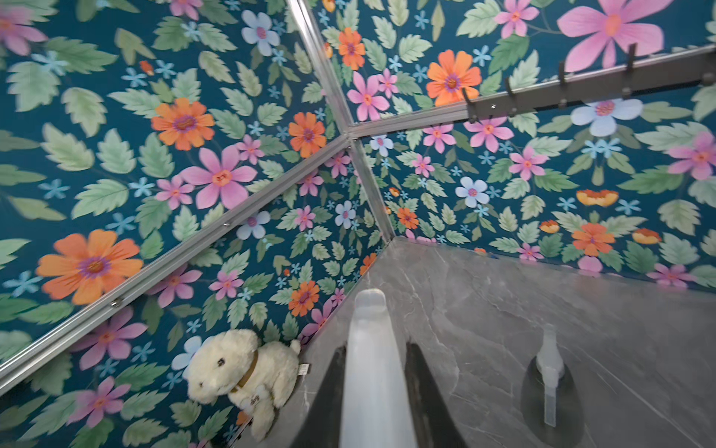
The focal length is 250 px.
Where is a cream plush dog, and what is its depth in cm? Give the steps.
Pixel: (237, 369)
Edge pixels: (203, 344), (288, 397)
Span in pixels = √((288 − 203)² + (397 − 344)²) = 100 px
True span ≈ 22.2 cm
Distance = focal length × true span / span in pixels = 250 × 22.2 / 100 = 55.5 cm
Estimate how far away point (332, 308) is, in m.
0.824
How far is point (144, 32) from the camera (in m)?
0.446
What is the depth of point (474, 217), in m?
0.692
